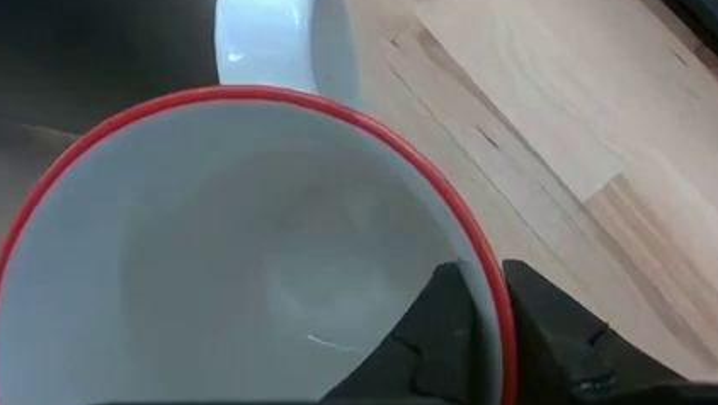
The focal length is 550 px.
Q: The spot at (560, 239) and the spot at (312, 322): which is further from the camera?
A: the spot at (560, 239)
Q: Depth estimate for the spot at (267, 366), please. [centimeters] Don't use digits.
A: fourteen centimetres
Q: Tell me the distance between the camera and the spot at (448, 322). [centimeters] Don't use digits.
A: eight centimetres
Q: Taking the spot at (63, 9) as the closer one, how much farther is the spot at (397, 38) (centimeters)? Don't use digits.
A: fifteen centimetres
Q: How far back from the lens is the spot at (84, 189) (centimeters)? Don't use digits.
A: eleven centimetres
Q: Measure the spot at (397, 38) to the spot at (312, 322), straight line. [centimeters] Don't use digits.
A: seventeen centimetres
